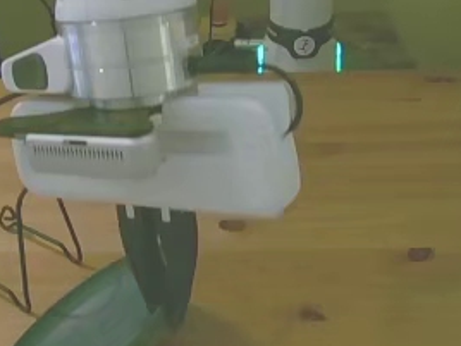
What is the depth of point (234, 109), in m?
0.376
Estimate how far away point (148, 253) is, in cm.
45.0
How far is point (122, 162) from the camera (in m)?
0.426
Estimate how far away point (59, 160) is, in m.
0.452
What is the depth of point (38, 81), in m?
0.418
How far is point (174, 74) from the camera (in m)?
0.388
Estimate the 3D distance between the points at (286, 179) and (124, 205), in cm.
11.8
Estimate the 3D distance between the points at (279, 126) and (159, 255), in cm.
12.8
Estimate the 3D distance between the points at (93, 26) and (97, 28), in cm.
0.2
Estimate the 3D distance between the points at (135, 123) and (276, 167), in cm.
9.5
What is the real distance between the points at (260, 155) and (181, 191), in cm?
6.2
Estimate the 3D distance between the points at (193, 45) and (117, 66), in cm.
4.9
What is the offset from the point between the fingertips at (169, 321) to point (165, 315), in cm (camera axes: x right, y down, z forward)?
-0.2, -0.8, -1.5
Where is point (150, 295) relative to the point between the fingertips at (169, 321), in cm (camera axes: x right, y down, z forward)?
-1.2, -2.2, -1.4
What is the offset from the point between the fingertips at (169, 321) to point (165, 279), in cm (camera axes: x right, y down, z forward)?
-0.1, -3.5, -2.5
